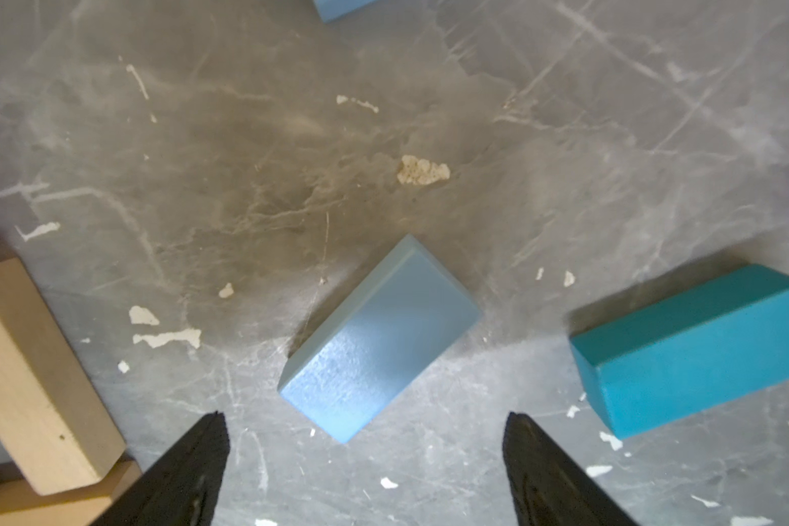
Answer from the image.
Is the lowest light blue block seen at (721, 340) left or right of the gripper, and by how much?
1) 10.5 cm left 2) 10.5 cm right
2

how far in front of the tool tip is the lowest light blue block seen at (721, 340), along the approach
1.5 cm

